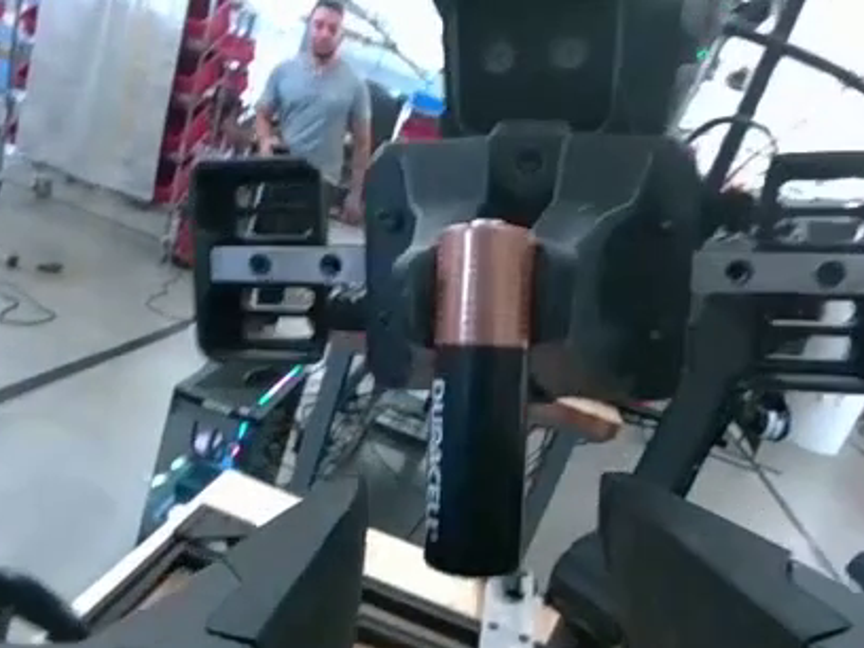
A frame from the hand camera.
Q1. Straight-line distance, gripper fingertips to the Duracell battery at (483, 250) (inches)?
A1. 1.6

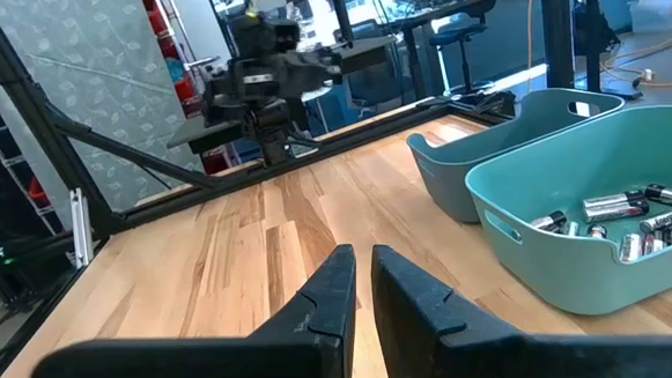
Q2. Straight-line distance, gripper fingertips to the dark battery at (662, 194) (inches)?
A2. 14.5

